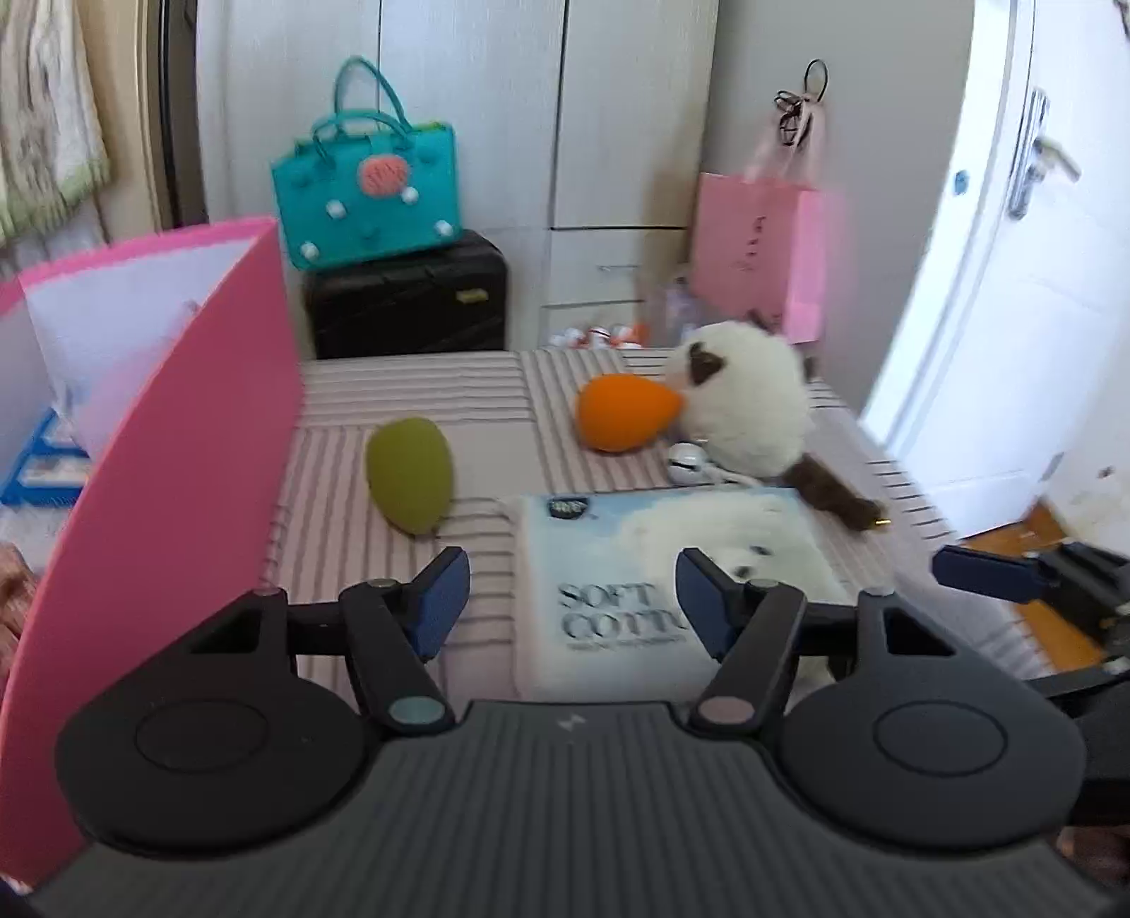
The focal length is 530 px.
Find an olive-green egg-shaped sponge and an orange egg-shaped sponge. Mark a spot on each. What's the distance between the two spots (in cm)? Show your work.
Olive-green egg-shaped sponge: at (409, 474), depth ≈ 20.4 cm
Orange egg-shaped sponge: at (622, 419), depth ≈ 25.0 cm
Offset across the image ≈ 9.2 cm
Depth offset = 25.0 − 20.4 = 4.6 cm
Distance = √(offset across the image² + depth offset²) = √(9.2² + 4.6²) = 10.3 cm
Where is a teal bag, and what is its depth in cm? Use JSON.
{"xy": [368, 199], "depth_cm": 70.1}
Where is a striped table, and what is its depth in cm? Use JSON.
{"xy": [423, 381], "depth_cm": 30.1}
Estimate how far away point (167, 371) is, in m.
0.115
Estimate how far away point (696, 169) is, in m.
1.035
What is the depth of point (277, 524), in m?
0.206
